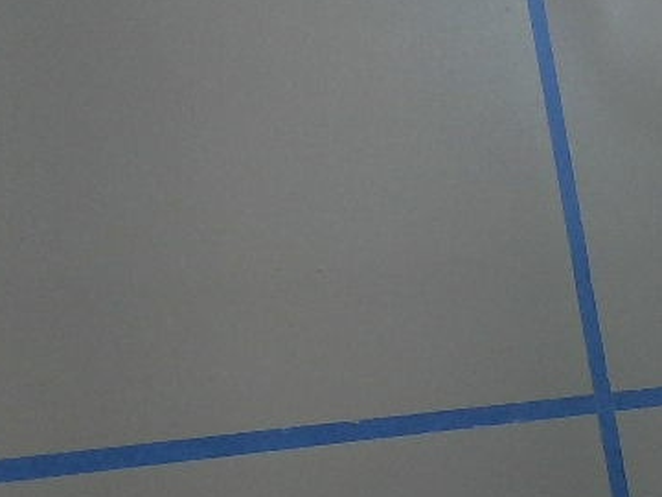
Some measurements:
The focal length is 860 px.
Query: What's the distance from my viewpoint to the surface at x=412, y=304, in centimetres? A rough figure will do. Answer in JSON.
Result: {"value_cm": 43}
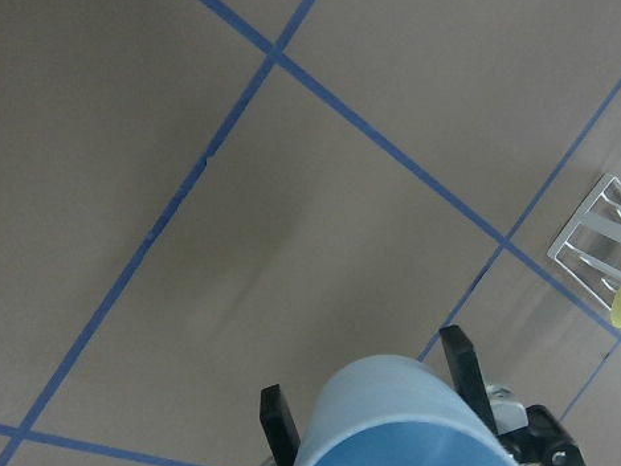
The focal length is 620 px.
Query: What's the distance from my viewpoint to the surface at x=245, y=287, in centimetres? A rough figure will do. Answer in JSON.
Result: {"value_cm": 60}
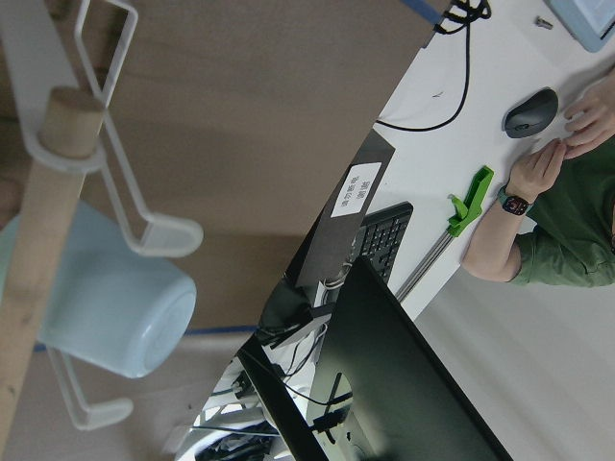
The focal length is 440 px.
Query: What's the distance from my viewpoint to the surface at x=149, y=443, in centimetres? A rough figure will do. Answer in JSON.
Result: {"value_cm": 65}
